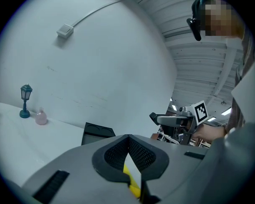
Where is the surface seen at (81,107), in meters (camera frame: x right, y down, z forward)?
(-0.331, 0.034, 0.392)

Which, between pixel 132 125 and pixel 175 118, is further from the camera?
pixel 132 125

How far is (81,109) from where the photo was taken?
394 millimetres

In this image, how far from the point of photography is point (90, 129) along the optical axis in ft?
1.083

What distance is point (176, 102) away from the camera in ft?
12.068

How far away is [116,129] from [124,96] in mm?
344

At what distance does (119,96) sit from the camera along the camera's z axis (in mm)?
561

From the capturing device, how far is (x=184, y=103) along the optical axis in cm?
301.6

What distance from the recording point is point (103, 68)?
1.407ft

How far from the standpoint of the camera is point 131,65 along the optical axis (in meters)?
0.563

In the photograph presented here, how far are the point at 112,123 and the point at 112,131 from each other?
0.463 ft

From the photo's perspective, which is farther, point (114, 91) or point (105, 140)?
point (114, 91)

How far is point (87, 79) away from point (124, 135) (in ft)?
1.474

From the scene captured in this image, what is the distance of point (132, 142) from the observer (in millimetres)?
87

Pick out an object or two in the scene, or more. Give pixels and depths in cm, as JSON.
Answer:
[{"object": "lid", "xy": [98, 131], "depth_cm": 35.0}]

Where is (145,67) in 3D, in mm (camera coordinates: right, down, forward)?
(219, -416, 682)

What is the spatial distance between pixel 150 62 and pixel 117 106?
2.306 feet

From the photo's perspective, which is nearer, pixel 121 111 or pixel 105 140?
pixel 105 140
